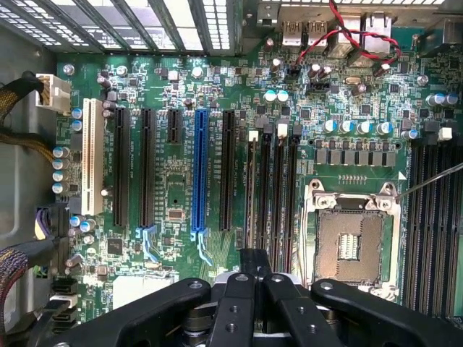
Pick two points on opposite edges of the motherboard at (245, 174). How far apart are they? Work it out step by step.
Real span ≈ 27.3 cm
Edges: (54, 185), (411, 165)
Span in the image = √((411 − 54)² + (185 − 165)²) = 358 px
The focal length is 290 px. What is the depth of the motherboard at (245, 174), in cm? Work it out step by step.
Distance from the camera = focal length × real span ÷ span in the image = 290 × 27.3 ÷ 358 = 22.1 cm
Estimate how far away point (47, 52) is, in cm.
21.5
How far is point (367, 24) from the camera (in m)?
0.184
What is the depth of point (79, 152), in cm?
22.1
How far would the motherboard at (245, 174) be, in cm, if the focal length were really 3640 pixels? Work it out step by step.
Distance from the camera = focal length × real span ÷ span in the image = 3640 × 27.3 ÷ 358 = 277.6 cm
